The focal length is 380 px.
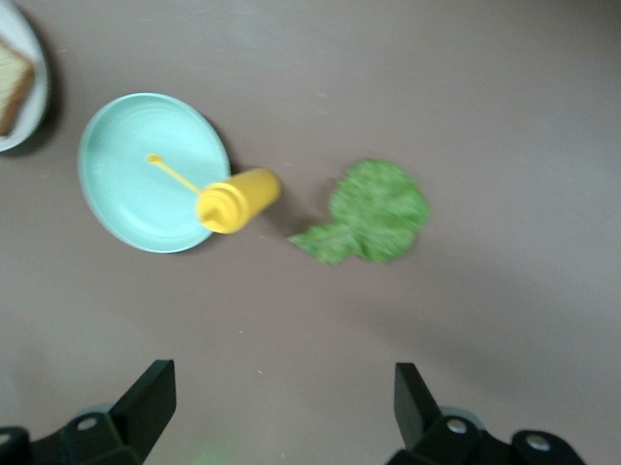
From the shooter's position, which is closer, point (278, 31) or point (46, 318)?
point (278, 31)

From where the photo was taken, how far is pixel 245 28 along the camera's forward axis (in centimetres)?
42.7

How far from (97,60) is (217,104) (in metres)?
0.164

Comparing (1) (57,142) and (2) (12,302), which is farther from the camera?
(2) (12,302)

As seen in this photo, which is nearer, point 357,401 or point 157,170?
point 157,170

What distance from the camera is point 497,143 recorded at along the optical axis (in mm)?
419

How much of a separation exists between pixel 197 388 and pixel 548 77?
2.014 feet

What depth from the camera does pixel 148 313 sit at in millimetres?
550

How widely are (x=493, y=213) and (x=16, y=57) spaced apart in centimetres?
60.4

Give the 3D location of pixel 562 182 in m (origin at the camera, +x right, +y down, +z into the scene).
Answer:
(0.280, -0.058, 0.419)

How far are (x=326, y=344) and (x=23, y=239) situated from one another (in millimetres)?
469

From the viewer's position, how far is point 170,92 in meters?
0.460

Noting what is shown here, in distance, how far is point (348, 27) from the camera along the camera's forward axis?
16.17 inches

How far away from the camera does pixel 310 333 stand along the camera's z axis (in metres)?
0.517

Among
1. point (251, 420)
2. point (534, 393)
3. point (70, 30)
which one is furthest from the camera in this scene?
point (251, 420)

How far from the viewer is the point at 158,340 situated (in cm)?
56.0

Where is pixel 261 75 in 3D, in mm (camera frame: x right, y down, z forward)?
(-60, -186, 438)

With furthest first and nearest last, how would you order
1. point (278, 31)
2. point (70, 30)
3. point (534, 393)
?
point (534, 393) → point (70, 30) → point (278, 31)

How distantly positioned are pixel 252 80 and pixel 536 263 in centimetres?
40.2

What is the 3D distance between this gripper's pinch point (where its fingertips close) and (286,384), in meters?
0.413

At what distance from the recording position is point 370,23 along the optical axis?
407mm

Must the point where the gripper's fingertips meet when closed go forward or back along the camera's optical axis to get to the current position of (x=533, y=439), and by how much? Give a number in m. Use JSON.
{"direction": "back", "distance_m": 0.068}

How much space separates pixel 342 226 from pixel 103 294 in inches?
14.69

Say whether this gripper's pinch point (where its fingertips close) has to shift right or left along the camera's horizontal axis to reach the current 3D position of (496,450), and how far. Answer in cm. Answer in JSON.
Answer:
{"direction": "right", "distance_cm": 6.0}

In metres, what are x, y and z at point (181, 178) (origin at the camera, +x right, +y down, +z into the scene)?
(-0.159, -0.067, 0.454)

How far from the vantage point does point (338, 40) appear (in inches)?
16.36

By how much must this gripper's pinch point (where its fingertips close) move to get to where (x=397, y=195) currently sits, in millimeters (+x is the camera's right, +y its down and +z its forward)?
(110, -106, 281)
